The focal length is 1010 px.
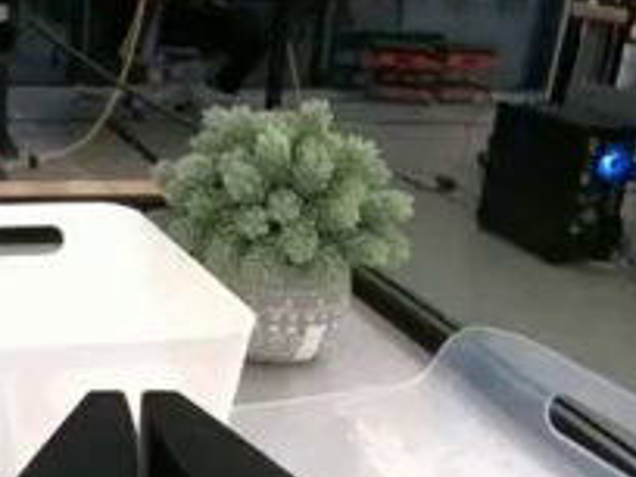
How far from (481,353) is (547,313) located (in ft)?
9.574

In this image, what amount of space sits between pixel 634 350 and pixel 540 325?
25.3 centimetres

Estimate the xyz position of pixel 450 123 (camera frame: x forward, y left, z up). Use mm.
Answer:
(5057, -574, 530)

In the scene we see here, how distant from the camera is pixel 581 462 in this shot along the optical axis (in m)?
0.477

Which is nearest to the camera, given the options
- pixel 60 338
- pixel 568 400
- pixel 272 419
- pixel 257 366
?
pixel 60 338

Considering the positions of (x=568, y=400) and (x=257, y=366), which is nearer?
(x=568, y=400)

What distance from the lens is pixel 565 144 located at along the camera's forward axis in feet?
12.297

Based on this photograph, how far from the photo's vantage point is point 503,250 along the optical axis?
3853mm

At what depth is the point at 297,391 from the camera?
58.5cm

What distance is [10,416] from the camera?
0.402 metres

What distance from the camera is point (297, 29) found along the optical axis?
4.679 m

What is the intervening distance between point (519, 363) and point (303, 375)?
15.7cm

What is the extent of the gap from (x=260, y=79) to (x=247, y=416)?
4.233 metres

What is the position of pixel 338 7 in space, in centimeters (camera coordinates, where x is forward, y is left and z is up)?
(475.0, -6.3, 102.4)

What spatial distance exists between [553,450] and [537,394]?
2.9cm

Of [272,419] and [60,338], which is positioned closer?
[60,338]

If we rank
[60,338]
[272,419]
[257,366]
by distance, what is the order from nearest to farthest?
[60,338] < [272,419] < [257,366]

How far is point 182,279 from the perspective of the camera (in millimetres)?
524

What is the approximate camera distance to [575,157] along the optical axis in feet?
12.198

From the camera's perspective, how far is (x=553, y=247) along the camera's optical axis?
379.6 cm

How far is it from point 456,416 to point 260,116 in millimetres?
197

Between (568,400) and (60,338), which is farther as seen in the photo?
(568,400)

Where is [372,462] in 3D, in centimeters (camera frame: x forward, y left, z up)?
(51.5, -2.4, -11.0)
